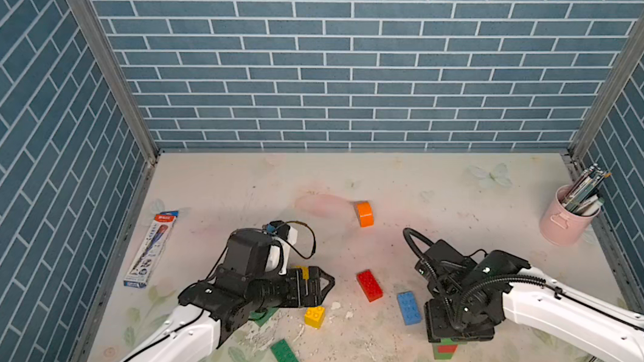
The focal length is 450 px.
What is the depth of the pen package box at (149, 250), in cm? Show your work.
Edge pixels: (131, 288), (167, 211)
Actual size ≈ 20.1 cm
Apparent size = √((167 − 131)² + (288 − 211)²) = 85 px
Depth = focal length × actual size ÷ apparent size = 450 × 20.1 ÷ 85 = 106.4 cm
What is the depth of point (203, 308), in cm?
58.7
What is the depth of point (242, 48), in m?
1.027
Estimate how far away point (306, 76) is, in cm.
108.0
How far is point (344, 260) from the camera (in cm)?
102.7
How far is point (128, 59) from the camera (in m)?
1.056
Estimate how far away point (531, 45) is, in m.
1.026
